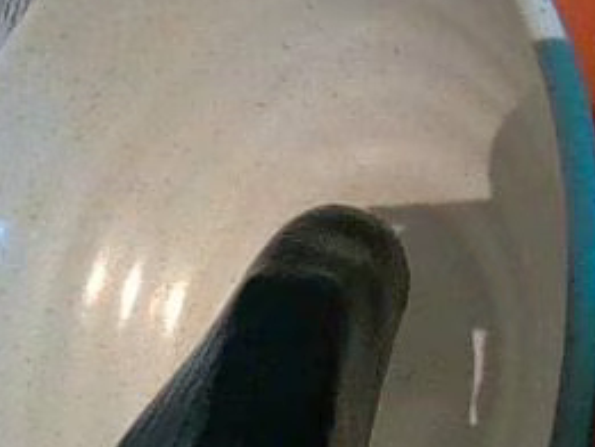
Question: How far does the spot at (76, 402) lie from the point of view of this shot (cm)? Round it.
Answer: That's 19 cm.

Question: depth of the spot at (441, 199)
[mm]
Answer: It's 147 mm away.

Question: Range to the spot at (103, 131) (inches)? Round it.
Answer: It's 7 in away.

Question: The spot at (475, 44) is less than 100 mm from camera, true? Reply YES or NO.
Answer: NO.

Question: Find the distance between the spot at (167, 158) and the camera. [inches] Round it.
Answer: Roughly 7 in.

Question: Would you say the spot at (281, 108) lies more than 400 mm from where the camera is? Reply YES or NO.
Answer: NO.

